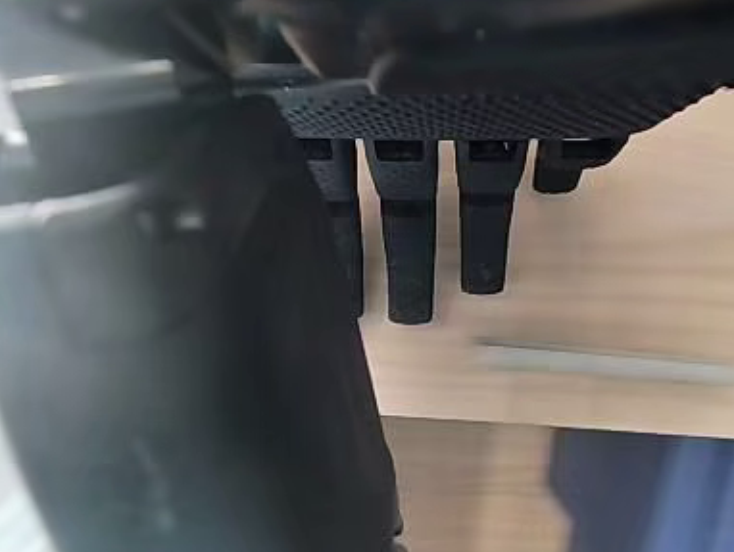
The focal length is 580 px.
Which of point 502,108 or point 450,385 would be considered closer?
point 502,108

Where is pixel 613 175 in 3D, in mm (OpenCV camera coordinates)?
(78, -32, 178)

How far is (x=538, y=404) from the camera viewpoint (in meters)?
0.19

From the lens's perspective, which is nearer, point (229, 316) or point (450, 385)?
point (229, 316)

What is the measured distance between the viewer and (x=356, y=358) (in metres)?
0.07

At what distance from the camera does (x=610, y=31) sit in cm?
5.1

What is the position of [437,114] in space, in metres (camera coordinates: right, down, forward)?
(0.009, -0.020, 0.072)

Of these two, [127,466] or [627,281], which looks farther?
[627,281]

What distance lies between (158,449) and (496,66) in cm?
4.7

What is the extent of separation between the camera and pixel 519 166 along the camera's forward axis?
4.95 inches

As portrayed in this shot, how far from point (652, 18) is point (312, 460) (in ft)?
0.17

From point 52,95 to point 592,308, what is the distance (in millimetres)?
169

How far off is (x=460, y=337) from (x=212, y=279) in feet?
0.46

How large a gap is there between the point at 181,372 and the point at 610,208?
0.16 metres

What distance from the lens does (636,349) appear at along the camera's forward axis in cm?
18.7

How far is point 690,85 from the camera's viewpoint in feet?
0.20

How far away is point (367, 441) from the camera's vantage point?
0.227 feet

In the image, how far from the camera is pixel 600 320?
0.611 ft

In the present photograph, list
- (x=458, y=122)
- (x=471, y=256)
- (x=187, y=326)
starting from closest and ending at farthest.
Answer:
(x=187, y=326)
(x=458, y=122)
(x=471, y=256)

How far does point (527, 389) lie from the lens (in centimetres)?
18.8

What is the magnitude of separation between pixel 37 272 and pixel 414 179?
85 millimetres

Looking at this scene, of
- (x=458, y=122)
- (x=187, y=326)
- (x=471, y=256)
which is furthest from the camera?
(x=471, y=256)

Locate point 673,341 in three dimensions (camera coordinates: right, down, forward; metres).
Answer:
(0.106, 0.022, 0.187)
